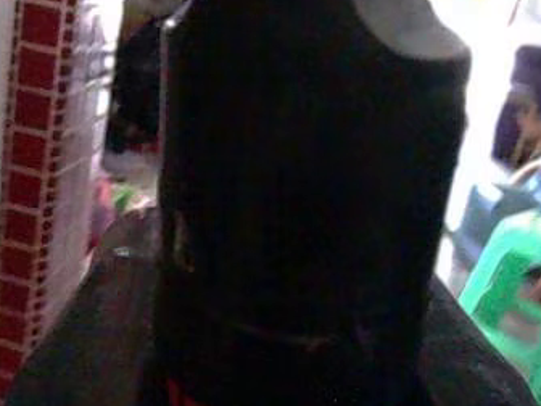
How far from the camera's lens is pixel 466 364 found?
0.067 meters

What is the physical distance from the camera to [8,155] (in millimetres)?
748

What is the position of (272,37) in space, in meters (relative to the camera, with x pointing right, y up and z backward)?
(0.000, 0.014, -0.057)

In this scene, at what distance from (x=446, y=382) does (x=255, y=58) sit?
3.5cm

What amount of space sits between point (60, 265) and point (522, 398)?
2.770 feet

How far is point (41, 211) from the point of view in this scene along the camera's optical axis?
2.520 feet

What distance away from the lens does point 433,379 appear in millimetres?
65

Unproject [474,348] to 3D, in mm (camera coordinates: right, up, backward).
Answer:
(21, -15, -70)

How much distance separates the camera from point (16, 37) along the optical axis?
697 millimetres

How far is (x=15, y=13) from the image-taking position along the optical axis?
0.687 m

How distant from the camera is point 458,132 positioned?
6.4 cm

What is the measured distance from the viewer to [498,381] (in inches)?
2.62

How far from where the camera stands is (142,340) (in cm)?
6.3

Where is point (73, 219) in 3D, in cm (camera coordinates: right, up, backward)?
(-26.4, -2.2, -85.9)

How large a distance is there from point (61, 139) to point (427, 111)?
73.1 centimetres
